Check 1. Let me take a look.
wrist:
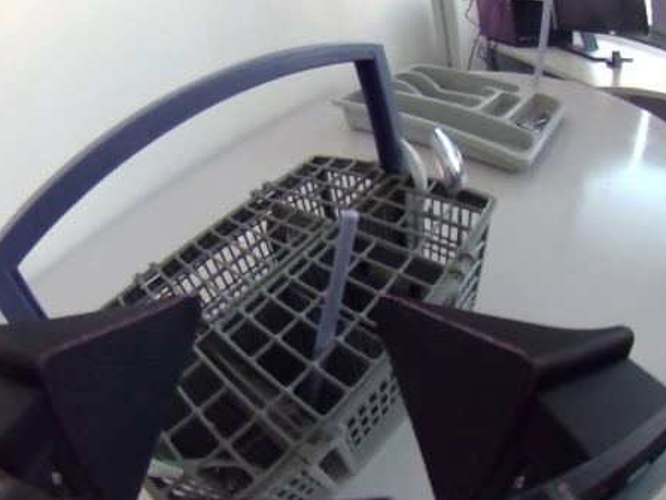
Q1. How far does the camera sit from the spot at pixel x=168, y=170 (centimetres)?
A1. ~56.7 cm

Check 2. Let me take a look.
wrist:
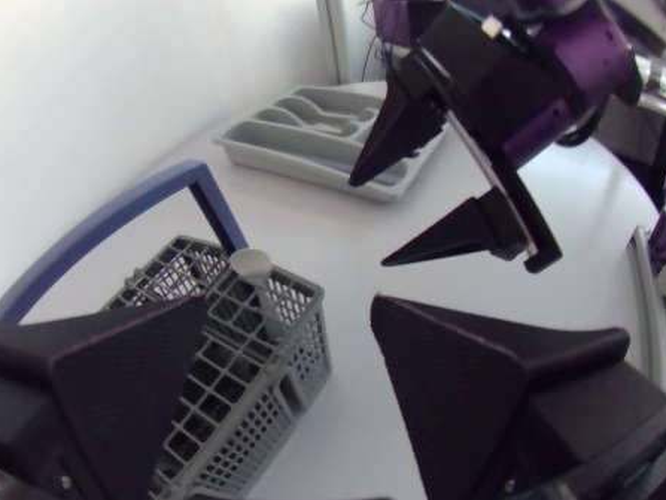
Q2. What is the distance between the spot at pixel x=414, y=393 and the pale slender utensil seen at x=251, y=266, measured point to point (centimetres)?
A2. ~16.1 cm

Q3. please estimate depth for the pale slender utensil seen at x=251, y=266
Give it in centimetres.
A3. ~22.0 cm

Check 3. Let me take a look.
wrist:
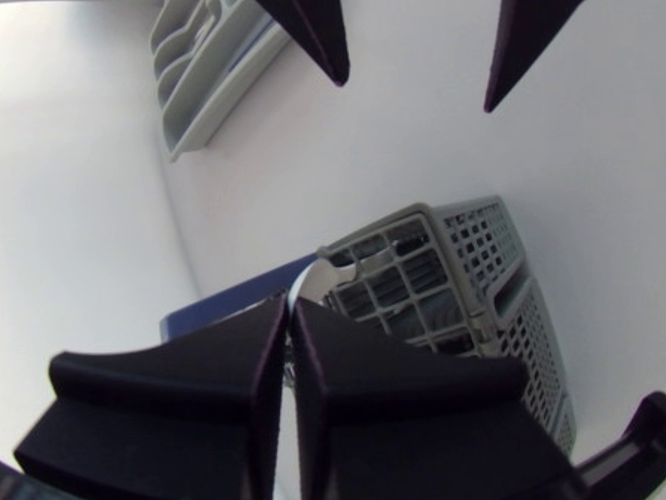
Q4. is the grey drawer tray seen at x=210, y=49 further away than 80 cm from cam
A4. no

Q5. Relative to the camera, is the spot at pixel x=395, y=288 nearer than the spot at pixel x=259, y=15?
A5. yes

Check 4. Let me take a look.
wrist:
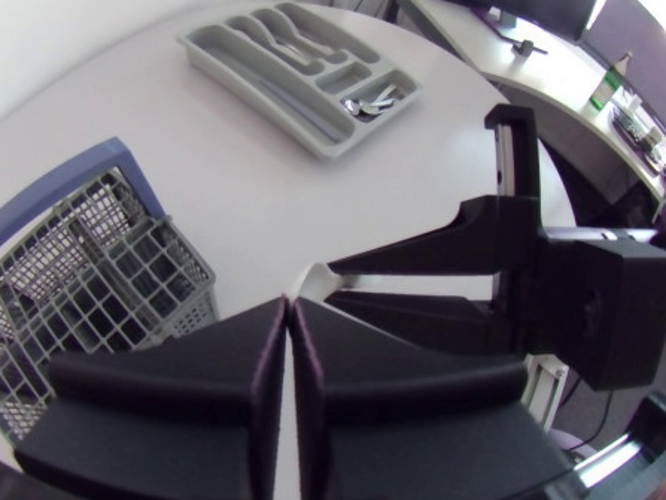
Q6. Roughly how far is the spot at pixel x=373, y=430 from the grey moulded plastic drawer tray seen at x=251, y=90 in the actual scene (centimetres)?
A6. ~47.2 cm

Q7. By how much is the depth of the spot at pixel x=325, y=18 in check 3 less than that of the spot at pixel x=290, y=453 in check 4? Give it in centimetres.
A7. 18.0 cm

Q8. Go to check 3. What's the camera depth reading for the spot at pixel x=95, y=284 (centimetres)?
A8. ~49.5 cm

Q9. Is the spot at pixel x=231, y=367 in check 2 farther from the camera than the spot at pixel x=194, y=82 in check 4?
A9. no

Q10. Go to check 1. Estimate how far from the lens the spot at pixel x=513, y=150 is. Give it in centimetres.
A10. ~43.4 cm

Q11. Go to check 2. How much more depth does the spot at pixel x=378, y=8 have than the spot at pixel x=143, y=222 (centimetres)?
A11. ~61.1 cm

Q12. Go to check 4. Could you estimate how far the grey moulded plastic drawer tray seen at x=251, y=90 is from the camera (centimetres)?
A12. ~42.5 cm

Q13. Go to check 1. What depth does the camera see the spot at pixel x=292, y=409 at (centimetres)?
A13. ~11.4 cm

